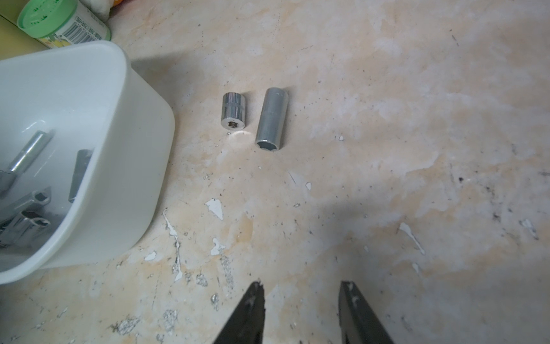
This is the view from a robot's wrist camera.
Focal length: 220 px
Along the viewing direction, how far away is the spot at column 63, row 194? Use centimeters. I'd say 23.3 centimeters.
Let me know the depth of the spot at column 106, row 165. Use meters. 0.145 meters or so.
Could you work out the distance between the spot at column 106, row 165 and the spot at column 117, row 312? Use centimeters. Close to 11.2 centimeters.
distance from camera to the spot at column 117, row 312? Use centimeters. It's roughly 18.0 centimeters from the lens.
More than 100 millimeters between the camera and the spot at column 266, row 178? yes
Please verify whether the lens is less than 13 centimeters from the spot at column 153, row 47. no
